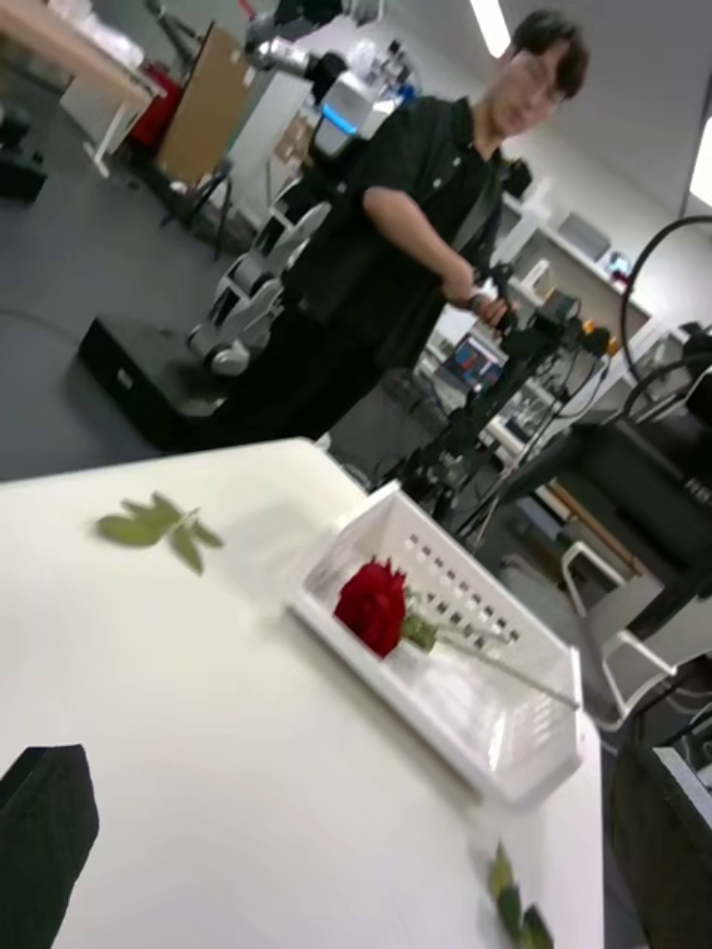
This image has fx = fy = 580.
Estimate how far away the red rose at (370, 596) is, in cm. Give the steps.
True size ≈ 7.8 cm
Endpoints: (352, 579), (401, 624)
Size in pixels = sqrt((401 - 352)^2 + (624 - 579)^2) = 67 px
Depth = focal length * true size / size in pixels = 580 * 7.8 / 67 = 67.5 cm
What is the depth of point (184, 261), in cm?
429.7
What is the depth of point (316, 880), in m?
0.45
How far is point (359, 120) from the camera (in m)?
2.03
